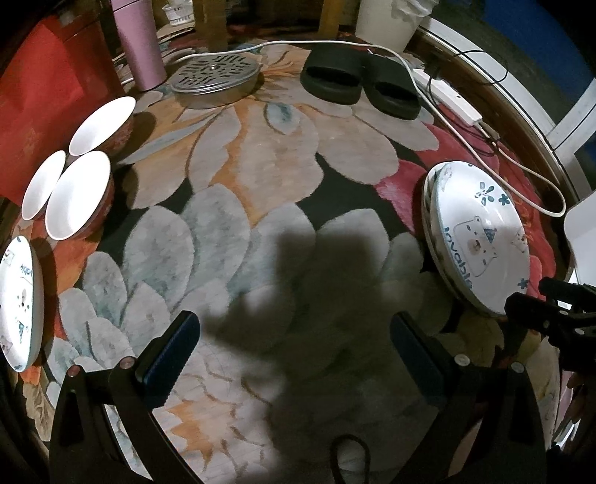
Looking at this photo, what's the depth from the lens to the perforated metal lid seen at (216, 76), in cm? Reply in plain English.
The perforated metal lid seen at (216, 76) lies at roughly 23.9 centimetres from the camera.
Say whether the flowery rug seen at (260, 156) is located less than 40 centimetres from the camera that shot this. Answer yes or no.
yes
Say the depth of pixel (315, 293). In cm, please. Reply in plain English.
The distance between the lens and pixel (315, 293) is 19.3 centimetres.
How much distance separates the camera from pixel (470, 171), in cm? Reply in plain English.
The camera is separated from pixel (470, 171) by 21.8 centimetres.
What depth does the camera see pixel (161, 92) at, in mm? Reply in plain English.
Relative to the camera, pixel (161, 92) sits at a depth of 274 millimetres.
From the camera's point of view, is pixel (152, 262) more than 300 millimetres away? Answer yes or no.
no
